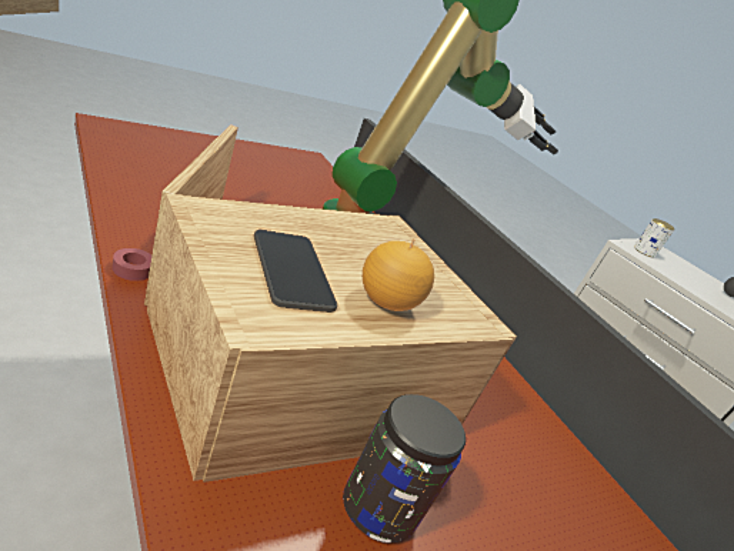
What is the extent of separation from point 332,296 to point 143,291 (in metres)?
0.333

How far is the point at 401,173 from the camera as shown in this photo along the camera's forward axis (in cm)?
137.2

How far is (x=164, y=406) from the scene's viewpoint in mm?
598

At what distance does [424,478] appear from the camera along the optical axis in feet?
1.636

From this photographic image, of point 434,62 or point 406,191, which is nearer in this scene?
point 434,62

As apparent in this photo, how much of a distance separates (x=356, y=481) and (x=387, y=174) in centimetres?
66.5

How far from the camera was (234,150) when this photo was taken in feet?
4.325

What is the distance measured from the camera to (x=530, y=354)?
40.11 inches

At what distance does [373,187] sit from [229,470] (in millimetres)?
663

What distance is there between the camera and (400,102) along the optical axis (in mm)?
1047

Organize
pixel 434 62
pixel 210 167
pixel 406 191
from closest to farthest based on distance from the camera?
pixel 210 167, pixel 434 62, pixel 406 191

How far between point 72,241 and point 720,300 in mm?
2275

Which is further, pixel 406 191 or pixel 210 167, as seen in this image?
pixel 406 191

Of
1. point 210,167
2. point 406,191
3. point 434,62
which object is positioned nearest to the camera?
point 210,167

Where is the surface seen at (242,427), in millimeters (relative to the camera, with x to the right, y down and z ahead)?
(-117, 143, 512)

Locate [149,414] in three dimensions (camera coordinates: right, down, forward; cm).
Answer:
(-23.4, 15.0, 58.0)

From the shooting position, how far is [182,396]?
572mm

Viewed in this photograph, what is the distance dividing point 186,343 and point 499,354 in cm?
34.5

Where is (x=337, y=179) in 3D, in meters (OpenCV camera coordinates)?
(-0.059, -0.191, 1.116)

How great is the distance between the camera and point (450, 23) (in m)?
1.006

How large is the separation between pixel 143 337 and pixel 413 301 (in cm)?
34.7

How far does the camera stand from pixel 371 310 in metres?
0.581
